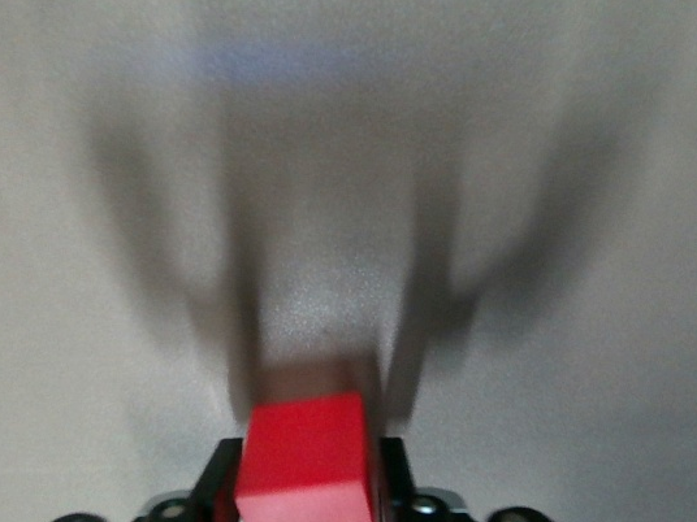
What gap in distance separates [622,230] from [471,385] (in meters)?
0.063

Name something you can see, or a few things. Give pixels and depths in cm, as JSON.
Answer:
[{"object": "small red plastic cube", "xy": [308, 481], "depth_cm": 12.9}]

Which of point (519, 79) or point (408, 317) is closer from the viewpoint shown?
point (519, 79)

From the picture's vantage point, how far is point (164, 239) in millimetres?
133

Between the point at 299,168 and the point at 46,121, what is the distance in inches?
2.39

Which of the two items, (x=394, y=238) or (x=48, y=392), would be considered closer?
(x=394, y=238)

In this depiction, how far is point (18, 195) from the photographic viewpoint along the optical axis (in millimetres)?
128

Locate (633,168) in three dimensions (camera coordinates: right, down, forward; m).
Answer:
(0.070, -0.023, 0.125)

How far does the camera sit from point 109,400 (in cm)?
16.2

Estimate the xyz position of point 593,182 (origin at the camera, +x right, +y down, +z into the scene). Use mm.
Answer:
(61, -20, 126)

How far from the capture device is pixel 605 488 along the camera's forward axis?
0.183 m

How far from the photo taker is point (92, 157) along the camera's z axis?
12.3 cm

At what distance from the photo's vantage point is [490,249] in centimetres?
13.6

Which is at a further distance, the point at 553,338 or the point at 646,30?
the point at 553,338

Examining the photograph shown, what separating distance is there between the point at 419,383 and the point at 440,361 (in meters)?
0.011

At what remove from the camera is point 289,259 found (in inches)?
5.34

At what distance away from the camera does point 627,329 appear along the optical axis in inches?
5.78

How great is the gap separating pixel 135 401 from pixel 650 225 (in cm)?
16.2
